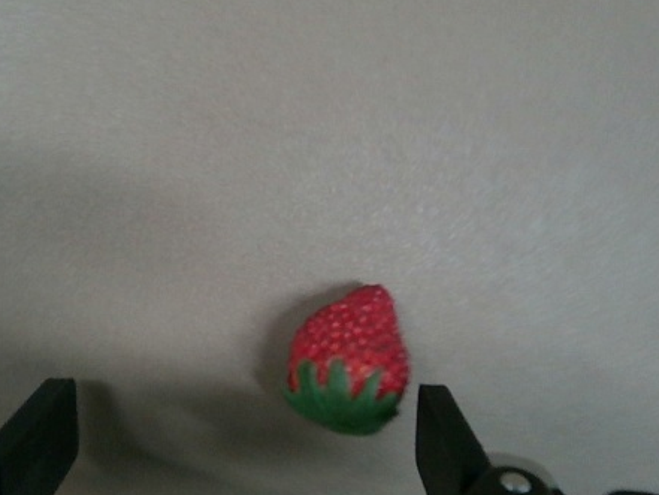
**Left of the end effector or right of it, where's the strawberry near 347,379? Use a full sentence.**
With the gripper as reference, the strawberry near 347,379 sits to the right.

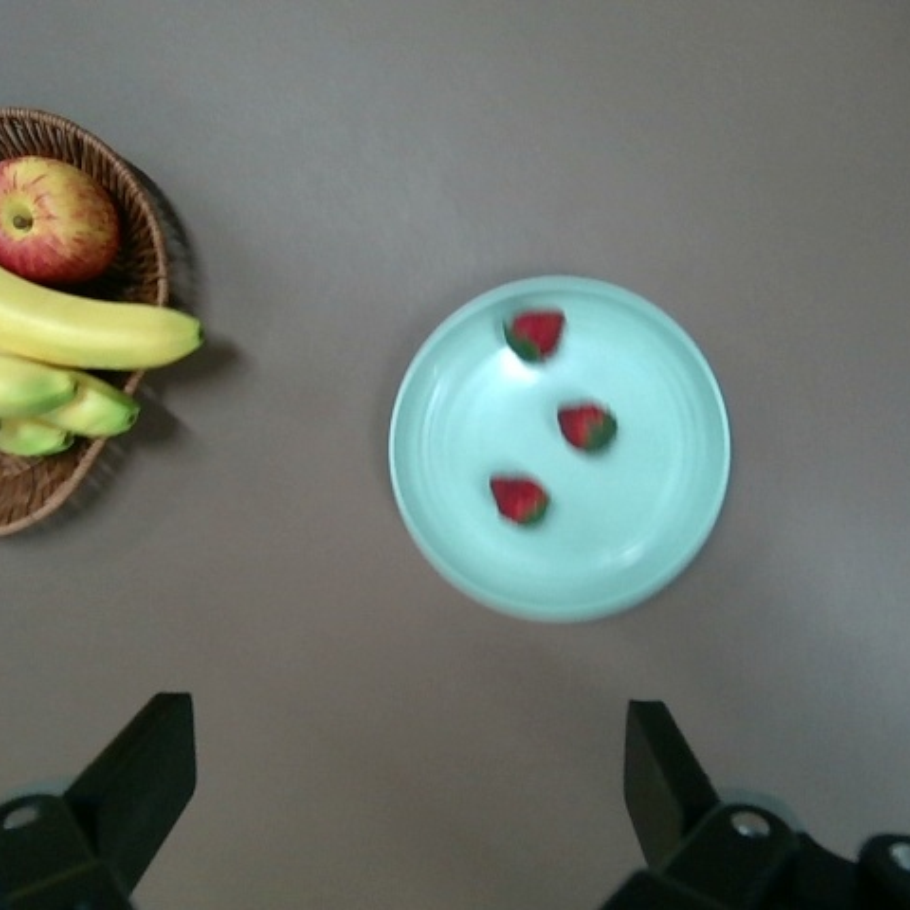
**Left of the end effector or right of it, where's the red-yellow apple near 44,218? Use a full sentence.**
With the gripper as reference, the red-yellow apple near 44,218 sits to the left.

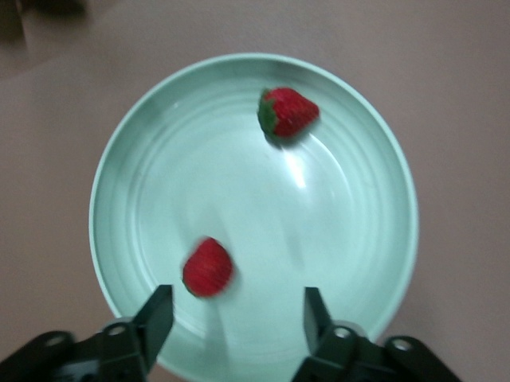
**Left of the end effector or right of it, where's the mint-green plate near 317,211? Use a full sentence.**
With the gripper as reference, the mint-green plate near 317,211 sits to the right.

